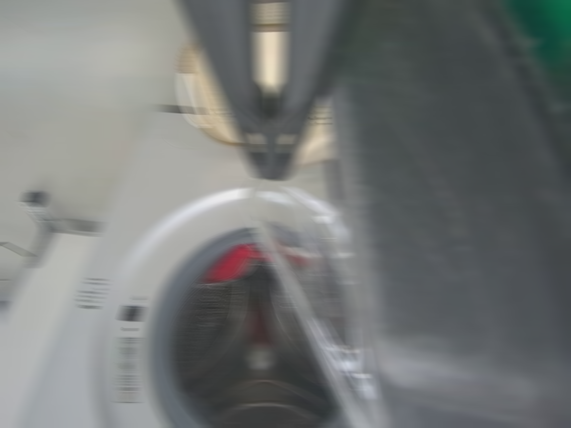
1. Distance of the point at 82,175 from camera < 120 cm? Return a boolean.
True
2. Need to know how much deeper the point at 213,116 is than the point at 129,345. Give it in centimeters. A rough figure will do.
14
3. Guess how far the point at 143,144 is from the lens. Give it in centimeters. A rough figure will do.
56
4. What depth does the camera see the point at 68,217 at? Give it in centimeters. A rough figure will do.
112
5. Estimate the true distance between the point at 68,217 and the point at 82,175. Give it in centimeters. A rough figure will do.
36
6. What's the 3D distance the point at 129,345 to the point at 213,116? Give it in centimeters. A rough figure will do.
40
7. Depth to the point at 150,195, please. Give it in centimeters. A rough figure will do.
49
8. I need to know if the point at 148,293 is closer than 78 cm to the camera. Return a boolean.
True
